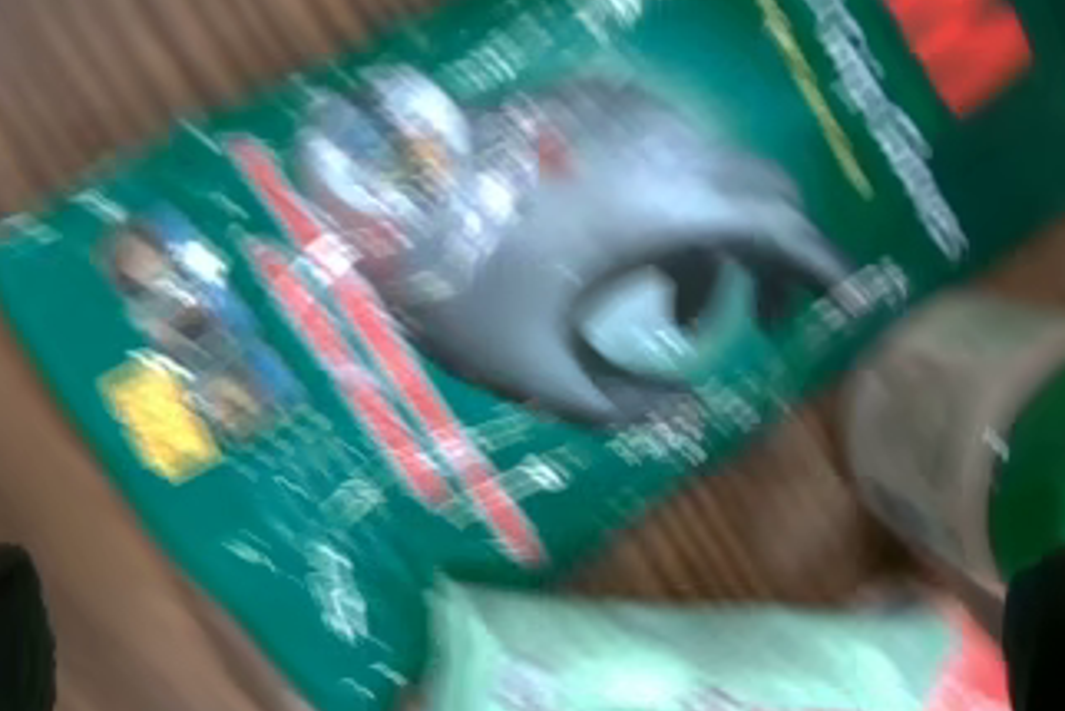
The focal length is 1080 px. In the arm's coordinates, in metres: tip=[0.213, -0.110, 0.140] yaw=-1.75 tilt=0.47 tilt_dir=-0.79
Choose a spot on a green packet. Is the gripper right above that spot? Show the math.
Green packet: at (461, 286)
Spot straight below the gripper: (354, 333)
Error right in the image ≈ 0.024 m
Error up in the image ≈ 0.009 m
Image right, in the arm's axes = (cos(yaw), sin(yaw)) = (cos(-1.75), sin(-1.75)) = (-0.178, -0.984)
Image up, in the arm's axes = (-sin(yaw), cos(yaw)) = (0.984, -0.178)
Move = error right × image right + error up × image up = 0.024 × (-0.178, -0.984) + 0.009 × (0.984, -0.178) = (0.005, -0.025) m
Target = tip + move = (0.213, -0.110) + (0.005, -0.025) = (0.218, -0.135) m
Distance to move = √(0.005² + (-0.025)²) = 0.025 m
Lined up (within 0.02 m)? 0.025 ≥ 0.02, so no
